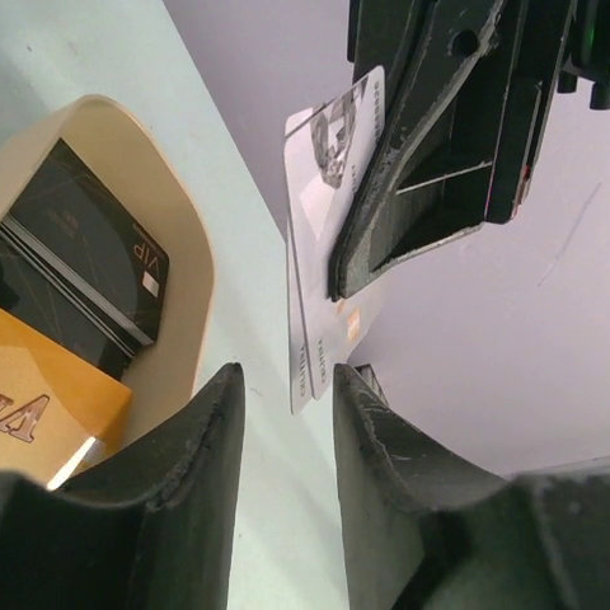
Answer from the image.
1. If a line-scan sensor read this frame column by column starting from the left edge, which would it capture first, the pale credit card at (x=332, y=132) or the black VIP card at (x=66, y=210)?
The black VIP card.
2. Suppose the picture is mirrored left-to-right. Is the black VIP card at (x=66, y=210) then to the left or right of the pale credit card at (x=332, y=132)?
Right.
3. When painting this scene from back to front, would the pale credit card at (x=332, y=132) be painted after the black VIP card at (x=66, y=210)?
Yes.
